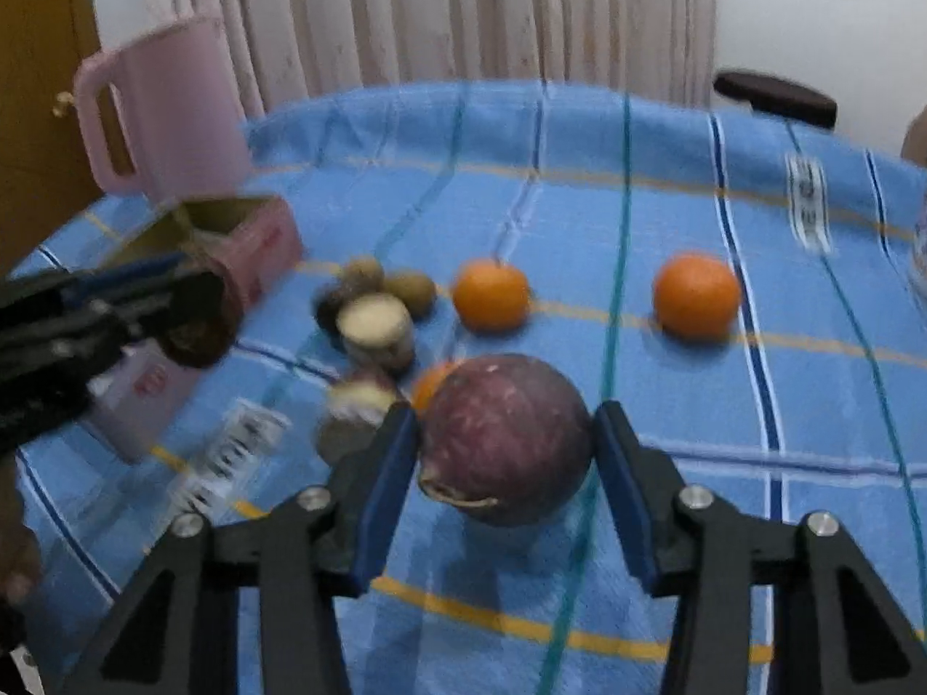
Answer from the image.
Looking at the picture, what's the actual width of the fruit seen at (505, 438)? Approximately 4.4 centimeters.
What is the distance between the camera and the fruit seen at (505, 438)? Roughly 10.0 centimeters from the viewpoint.
